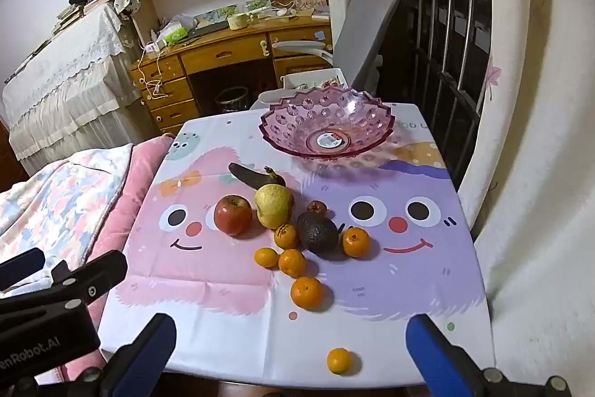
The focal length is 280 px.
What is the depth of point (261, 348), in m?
0.365
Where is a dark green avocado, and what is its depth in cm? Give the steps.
Location: (317, 233)
Opposite edges: (296, 223), (338, 243)
Size in pixels = √((338 - 296)² + (243 - 223)²) = 47 px
Actual size ≈ 7.2 cm
Depth = focal length · actual size / size in pixels = 280 · 7.2 / 47 = 42.9 cm
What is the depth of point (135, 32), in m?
1.197
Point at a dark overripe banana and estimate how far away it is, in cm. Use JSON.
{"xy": [251, 175], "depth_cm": 51.5}
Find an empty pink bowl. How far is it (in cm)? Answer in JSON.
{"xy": [326, 123], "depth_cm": 61.7}
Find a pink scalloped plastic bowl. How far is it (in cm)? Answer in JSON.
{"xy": [277, 123], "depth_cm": 57.6}
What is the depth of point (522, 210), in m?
0.251
